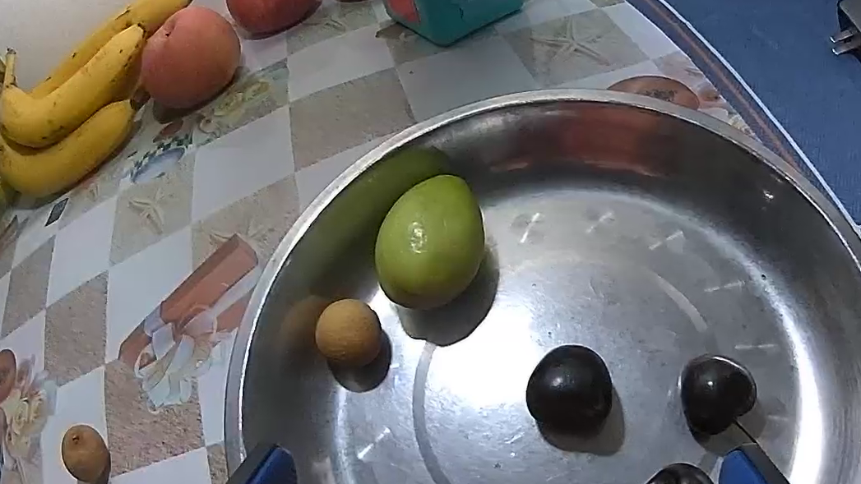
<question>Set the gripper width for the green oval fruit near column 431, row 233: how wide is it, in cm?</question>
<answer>3.8 centimeters</answer>
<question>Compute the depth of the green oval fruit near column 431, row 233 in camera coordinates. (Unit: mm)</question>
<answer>171 millimeters</answer>
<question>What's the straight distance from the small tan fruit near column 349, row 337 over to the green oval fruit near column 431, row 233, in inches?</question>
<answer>1.8 inches</answer>
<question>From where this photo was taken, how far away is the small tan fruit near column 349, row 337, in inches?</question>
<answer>6.7 inches</answer>
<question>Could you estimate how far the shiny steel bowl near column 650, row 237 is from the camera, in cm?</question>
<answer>19.5 centimeters</answer>
